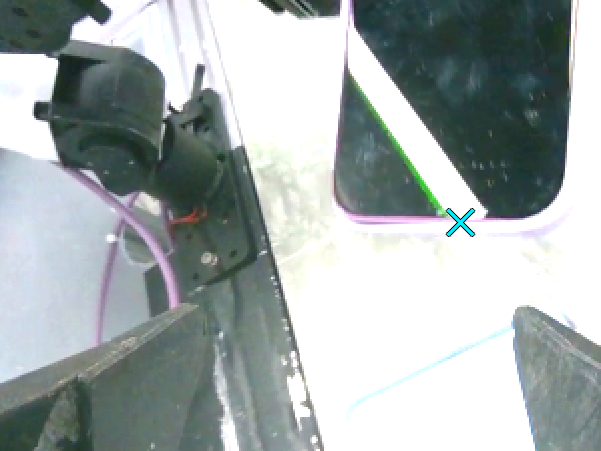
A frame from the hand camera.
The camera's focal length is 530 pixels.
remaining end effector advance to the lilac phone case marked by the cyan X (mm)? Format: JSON {"estimate_mm": 14}
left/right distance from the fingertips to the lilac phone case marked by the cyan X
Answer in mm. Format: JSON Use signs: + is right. {"right_mm": 28}
